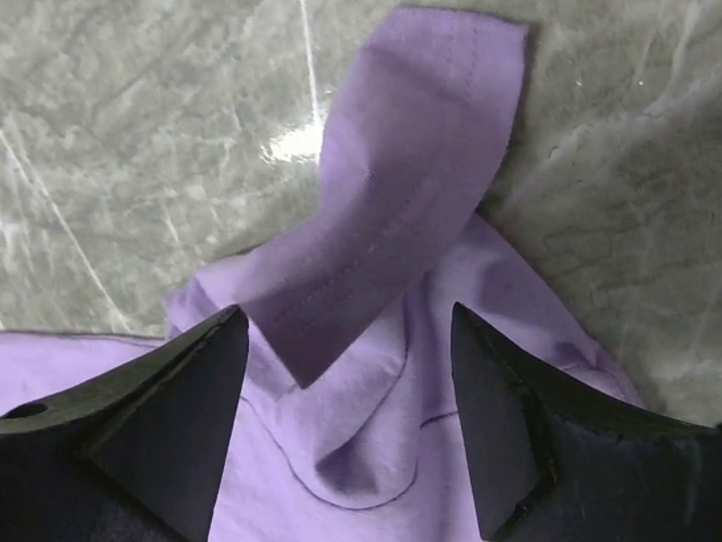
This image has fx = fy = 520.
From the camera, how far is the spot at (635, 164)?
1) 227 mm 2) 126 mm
2

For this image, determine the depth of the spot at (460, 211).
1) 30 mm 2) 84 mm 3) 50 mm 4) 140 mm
4

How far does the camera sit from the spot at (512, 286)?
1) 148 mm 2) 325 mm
1

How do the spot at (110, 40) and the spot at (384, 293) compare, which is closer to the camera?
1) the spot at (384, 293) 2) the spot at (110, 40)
1

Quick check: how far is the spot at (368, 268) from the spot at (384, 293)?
8 mm

